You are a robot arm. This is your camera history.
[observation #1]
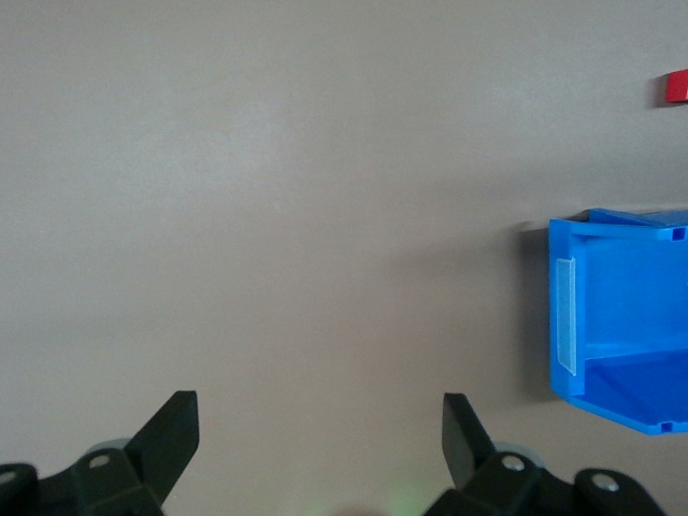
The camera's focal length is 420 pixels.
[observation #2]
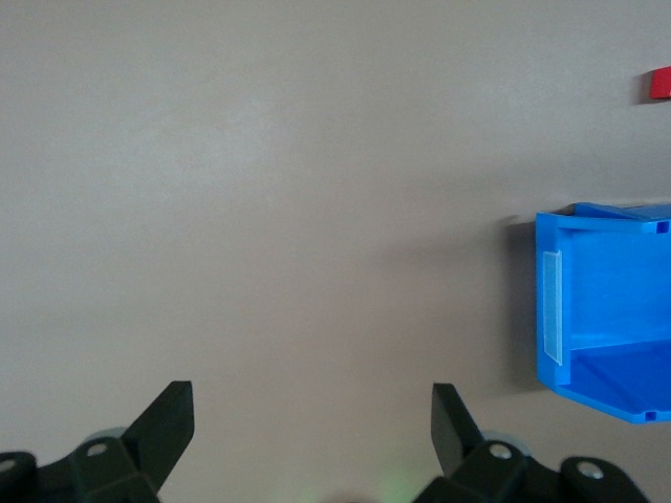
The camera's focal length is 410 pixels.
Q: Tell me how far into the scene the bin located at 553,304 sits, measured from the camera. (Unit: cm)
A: That's 53.7 cm.
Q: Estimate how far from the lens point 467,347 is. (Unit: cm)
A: Somewhere near 60.7 cm.
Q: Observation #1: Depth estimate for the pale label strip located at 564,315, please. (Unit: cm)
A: Around 54.1 cm.
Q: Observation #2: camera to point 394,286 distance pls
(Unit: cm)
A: I'd estimate 58.9 cm.
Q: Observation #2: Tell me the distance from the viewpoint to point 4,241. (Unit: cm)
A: That's 57.7 cm.
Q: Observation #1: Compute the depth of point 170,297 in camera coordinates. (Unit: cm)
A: Approximately 59.1 cm.
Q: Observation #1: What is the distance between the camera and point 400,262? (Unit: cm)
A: That's 58.0 cm.
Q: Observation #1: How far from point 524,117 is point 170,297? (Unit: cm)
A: I'd say 53.8 cm.
